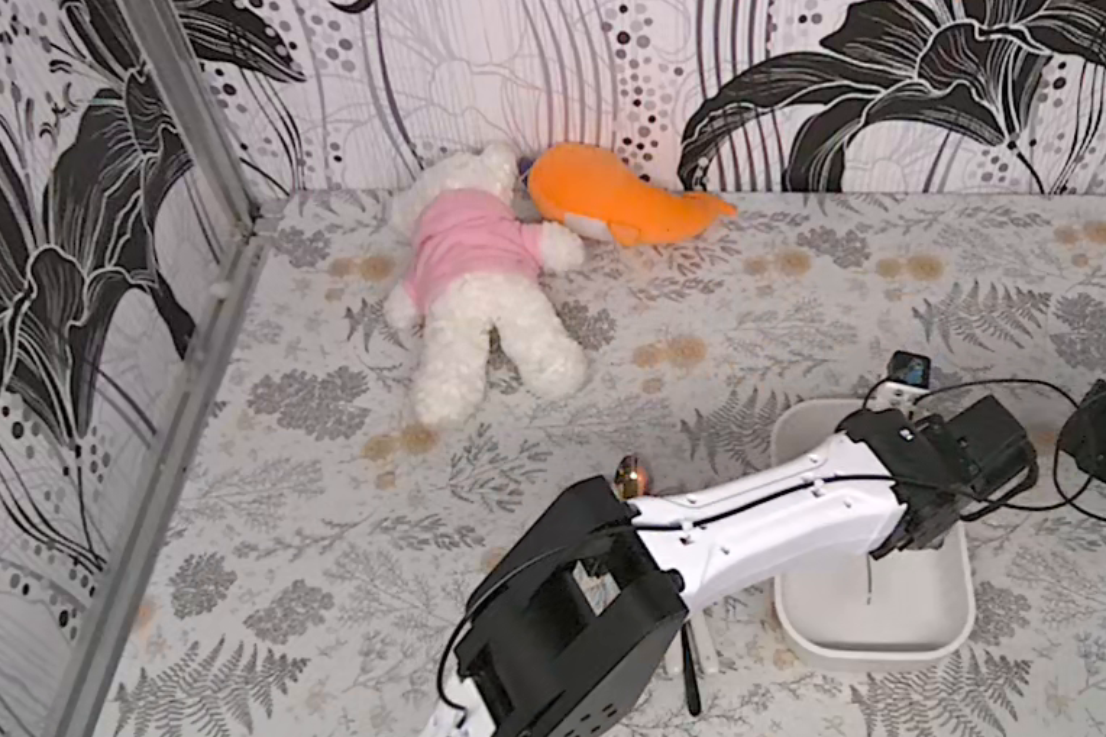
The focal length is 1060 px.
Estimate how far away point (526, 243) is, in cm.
109.8
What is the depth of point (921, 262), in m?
1.188
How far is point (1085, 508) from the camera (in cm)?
70.3
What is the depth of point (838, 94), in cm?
117.1
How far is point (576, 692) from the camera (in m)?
0.531
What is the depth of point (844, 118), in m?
1.196
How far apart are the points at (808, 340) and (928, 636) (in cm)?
32.8
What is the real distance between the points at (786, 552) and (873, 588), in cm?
31.1
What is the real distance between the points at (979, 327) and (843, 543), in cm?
57.1
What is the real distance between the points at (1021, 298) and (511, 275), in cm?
54.8
